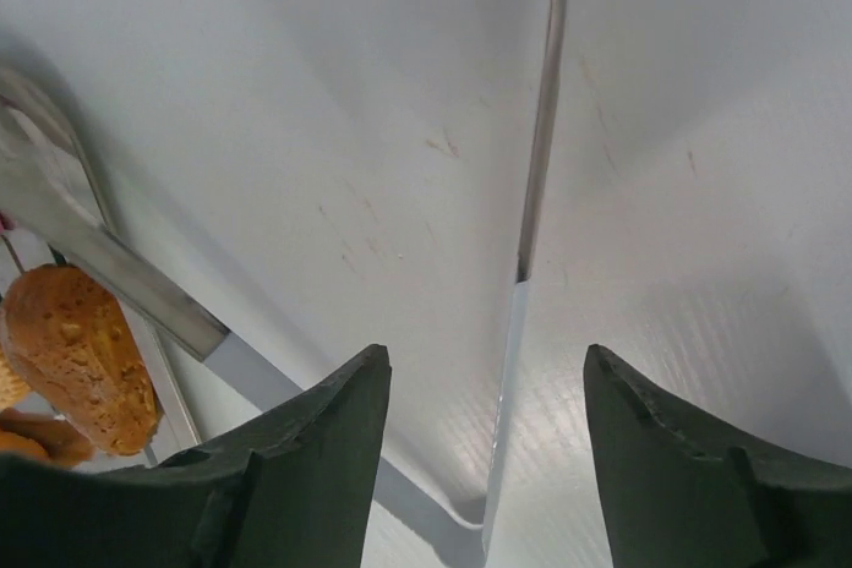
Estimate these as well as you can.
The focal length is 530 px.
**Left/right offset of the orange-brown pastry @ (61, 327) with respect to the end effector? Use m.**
Left: 0.172 m

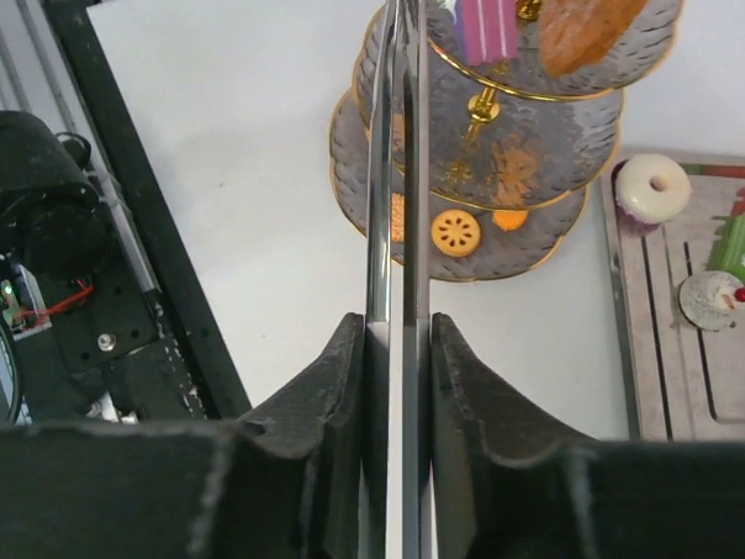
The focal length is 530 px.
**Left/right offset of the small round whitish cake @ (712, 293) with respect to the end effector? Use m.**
Right: 0.277 m

